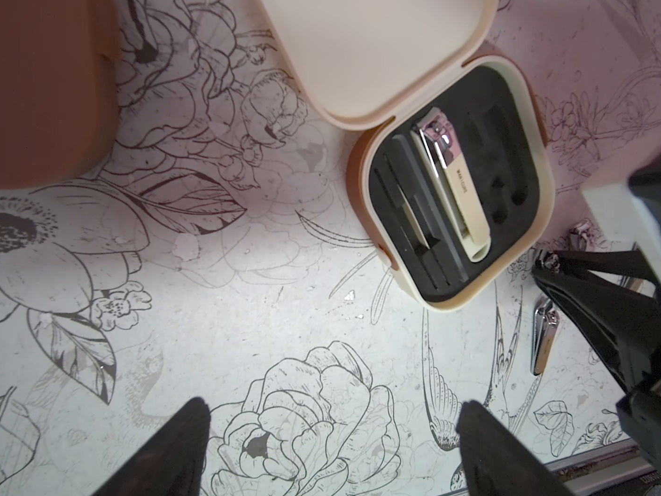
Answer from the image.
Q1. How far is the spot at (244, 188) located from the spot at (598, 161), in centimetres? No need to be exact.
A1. 24 centimetres

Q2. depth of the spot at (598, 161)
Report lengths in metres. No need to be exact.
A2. The depth is 0.21 metres.

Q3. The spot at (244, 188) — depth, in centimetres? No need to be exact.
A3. Depth: 15 centimetres.

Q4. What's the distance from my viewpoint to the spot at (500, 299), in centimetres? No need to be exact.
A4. About 22 centimetres.

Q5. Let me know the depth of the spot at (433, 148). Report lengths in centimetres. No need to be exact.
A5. It's about 16 centimetres away.

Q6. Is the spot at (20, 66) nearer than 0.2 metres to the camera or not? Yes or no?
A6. Yes

